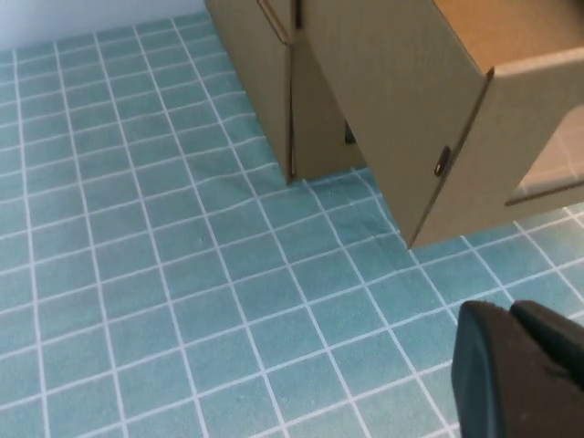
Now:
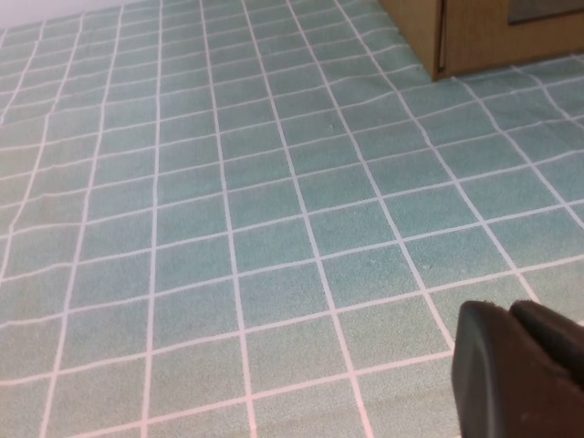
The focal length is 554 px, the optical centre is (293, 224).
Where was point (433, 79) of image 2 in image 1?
[288, 182]
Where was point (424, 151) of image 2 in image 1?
[281, 270]
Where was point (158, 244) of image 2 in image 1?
[47, 388]
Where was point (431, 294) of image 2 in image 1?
[288, 428]
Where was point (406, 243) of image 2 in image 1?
[268, 374]
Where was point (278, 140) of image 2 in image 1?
[152, 255]
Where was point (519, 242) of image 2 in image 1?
[354, 368]
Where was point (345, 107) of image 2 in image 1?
[212, 213]
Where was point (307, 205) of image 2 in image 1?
[183, 336]
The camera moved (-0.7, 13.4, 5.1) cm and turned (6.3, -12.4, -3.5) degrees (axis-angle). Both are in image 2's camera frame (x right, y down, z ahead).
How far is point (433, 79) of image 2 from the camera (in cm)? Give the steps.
Match in image 1: (288, 182)
Lens distortion: small
Without the rotation = (288, 182) rotated by (-6.3, 12.4, 3.5) degrees = (410, 246)
Disparity in y = 246 - 79 = 167 px
Pixels from centre = 246 - 224 = 22 px
Depth = (focal length × move down - pixels from centre × move ahead) / disparity = (554 × 13.4 - 22 × 5.1) / 167 = (7423.6 - 112.2) / 167 = 7311.4 / 167 = 43.8 cm
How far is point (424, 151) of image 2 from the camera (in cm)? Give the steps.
Match in image 1: (281, 270)
Lens distortion: small
Without the rotation = (281, 270) rotated by (-6.3, 12.4, 3.5) degrees = (398, 337)
Disparity in y = 337 - 151 = 186 px
Pixels from centre = 337 - 224 = 113 px
Depth = (focal length × move down - pixels from centre × move ahead) / disparity = (554 × 13.4 - 113 × 5.1) / 186 = (7423.6 - 576.3) / 186 = 6847.3 / 186 = 36.8 cm
